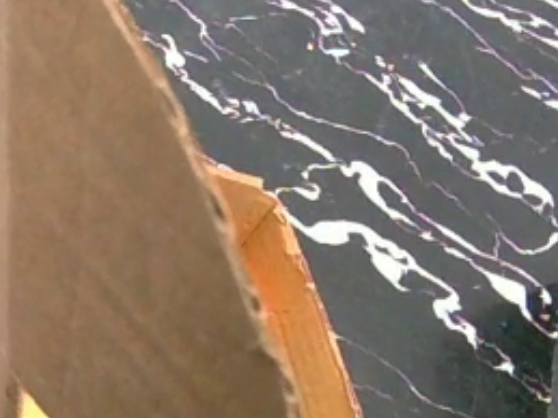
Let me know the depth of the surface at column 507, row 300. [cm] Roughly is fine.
43 cm
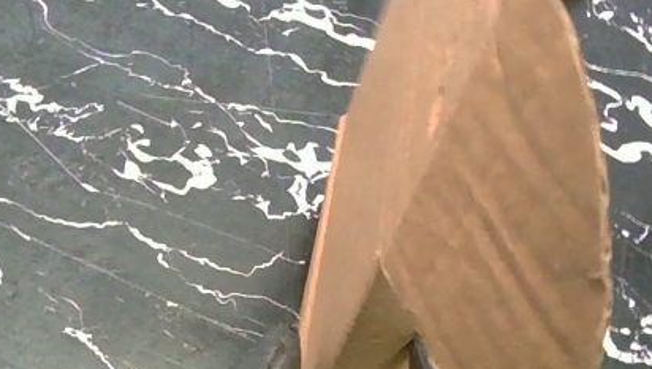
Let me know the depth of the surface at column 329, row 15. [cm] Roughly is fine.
40 cm
